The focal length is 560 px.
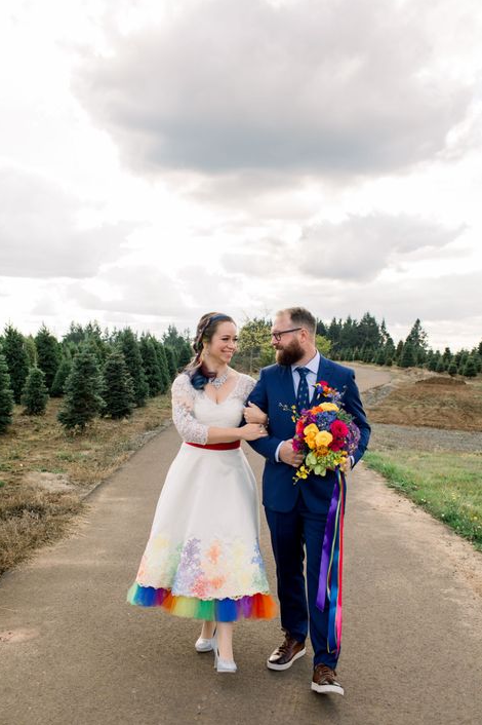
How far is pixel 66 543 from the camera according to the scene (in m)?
6.65

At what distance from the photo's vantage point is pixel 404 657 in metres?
4.22

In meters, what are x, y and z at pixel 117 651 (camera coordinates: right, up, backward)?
(-0.92, -2.15, -4.17)

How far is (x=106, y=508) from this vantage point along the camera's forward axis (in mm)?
8334

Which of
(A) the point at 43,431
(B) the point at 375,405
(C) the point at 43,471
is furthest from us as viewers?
(B) the point at 375,405

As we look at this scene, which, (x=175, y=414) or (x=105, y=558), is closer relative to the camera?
(x=175, y=414)

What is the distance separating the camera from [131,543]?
679 cm

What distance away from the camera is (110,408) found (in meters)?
20.3

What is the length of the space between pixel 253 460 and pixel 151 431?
550 centimetres

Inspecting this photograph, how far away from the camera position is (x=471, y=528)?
7699 millimetres

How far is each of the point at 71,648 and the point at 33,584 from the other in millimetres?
1403

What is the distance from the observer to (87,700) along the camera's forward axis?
3.53 metres

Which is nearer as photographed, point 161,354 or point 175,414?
point 175,414

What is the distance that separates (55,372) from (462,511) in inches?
899

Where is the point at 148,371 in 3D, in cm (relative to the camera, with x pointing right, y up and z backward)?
(-500, -48, -3007)

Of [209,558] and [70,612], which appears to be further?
[70,612]

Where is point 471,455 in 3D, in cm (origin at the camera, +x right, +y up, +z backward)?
(687, -278, -1670)

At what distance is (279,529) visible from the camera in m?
4.01

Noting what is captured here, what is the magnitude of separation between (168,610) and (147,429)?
14275 mm

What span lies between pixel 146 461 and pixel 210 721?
928 centimetres

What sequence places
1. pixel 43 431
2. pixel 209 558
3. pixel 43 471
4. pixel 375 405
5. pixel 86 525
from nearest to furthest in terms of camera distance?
1. pixel 209 558
2. pixel 86 525
3. pixel 43 471
4. pixel 43 431
5. pixel 375 405

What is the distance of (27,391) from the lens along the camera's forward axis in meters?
20.5

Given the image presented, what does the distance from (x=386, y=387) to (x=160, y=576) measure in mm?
42406
